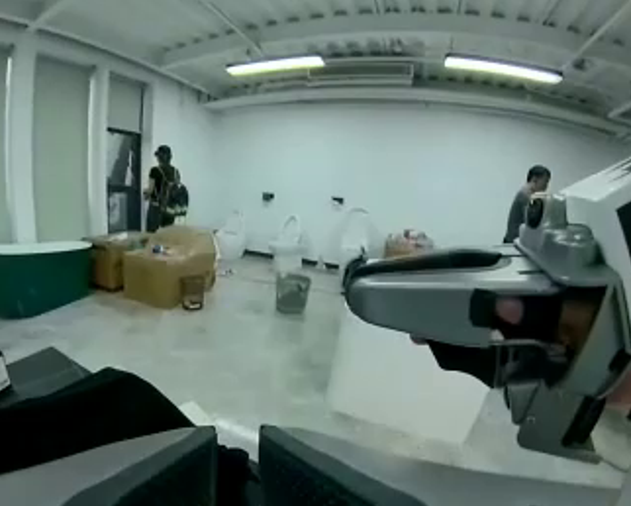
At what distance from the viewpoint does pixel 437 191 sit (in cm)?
402.6

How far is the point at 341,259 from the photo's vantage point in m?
4.078

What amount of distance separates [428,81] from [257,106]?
2.553 metres

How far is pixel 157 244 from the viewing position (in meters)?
2.668

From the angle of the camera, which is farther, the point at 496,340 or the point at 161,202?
the point at 161,202

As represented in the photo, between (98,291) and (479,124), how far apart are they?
16.427ft

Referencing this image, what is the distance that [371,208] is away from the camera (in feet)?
14.177

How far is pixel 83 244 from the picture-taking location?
7.448ft

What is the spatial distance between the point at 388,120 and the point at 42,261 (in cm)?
440.0

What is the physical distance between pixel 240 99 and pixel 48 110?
2.702 metres

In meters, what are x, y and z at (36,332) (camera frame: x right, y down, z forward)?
(-2.049, 0.573, 1.533)

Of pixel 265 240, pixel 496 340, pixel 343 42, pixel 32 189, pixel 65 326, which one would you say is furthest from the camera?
pixel 265 240

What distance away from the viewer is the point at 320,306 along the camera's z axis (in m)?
2.988

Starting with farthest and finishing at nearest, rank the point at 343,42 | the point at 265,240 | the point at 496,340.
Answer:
the point at 265,240
the point at 343,42
the point at 496,340

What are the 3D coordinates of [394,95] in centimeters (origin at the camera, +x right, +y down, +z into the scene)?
(108.4, -202.7, 374.5)

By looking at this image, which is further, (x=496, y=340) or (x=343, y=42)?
(x=343, y=42)

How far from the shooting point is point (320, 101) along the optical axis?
4289mm

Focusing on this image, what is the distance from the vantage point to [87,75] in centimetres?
255.5

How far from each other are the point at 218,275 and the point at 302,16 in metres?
3.055

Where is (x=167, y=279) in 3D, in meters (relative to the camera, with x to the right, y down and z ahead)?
(-1.255, 0.217, 2.314)

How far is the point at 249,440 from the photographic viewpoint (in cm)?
116.9

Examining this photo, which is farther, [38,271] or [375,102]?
[375,102]

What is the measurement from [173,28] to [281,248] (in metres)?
3.017
